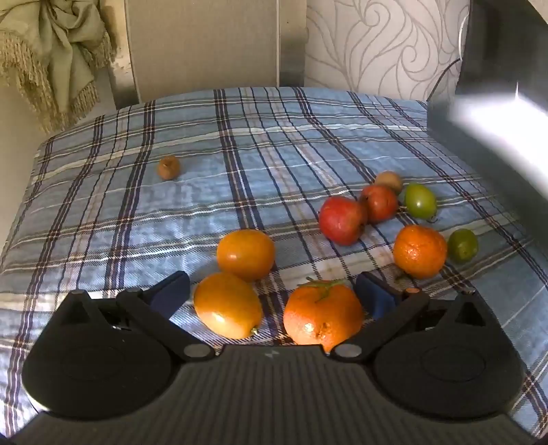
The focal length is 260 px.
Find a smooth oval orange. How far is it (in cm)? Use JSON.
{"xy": [246, 254], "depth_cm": 14.4}
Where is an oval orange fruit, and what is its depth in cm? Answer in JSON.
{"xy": [419, 248], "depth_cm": 14.0}
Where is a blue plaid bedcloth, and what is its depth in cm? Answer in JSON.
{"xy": [98, 224], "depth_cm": 18.8}
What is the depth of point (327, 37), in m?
0.46
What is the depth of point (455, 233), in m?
0.16
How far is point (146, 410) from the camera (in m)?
0.04
